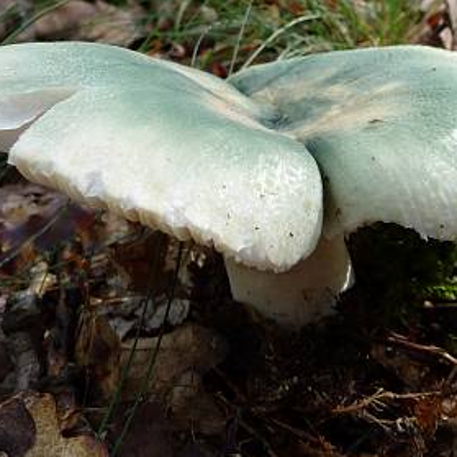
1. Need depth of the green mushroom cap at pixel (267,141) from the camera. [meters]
0.151
